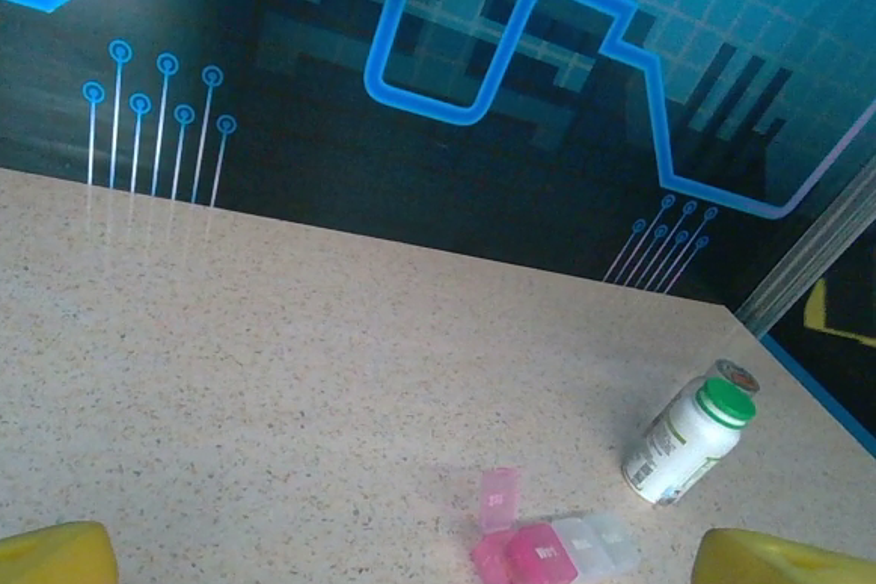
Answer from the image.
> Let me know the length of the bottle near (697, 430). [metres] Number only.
0.113
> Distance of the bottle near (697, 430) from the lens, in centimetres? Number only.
43.0
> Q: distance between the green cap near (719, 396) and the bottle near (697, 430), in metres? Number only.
0.030
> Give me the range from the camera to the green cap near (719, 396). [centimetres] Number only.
42.4
